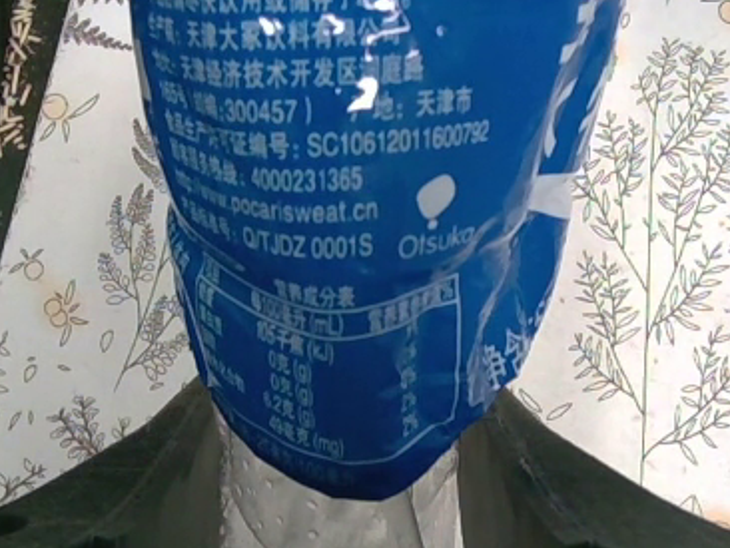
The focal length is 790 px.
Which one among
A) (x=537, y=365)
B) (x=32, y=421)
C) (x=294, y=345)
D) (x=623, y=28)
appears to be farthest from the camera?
(x=623, y=28)

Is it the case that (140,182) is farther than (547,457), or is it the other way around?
(140,182)

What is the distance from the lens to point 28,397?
0.23 metres

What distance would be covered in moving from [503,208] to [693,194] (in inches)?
8.53

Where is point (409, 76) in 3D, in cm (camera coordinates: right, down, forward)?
(0.4, -1.6, 6.5)

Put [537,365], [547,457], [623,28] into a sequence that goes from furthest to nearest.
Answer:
[623,28] > [537,365] > [547,457]

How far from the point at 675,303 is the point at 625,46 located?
0.299 feet

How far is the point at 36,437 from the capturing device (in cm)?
22.5

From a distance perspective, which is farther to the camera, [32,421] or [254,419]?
[32,421]

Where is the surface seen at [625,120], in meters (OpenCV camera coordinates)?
(0.089, -0.052, 0.269)

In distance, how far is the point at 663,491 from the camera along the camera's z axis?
0.25 m

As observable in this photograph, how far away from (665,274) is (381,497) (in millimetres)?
207

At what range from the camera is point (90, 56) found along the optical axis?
0.812 feet

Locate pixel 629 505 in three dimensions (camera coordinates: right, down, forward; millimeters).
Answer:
(28, 24, 82)

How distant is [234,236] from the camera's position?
72 millimetres

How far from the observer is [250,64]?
2.49 inches

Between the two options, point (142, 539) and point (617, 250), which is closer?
point (142, 539)

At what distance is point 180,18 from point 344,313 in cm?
2.9

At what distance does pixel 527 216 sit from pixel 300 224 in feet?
0.10

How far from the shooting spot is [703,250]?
0.26 meters

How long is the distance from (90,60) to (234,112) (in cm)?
20.4

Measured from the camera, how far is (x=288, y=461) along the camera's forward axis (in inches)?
3.21

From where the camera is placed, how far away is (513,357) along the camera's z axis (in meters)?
0.09
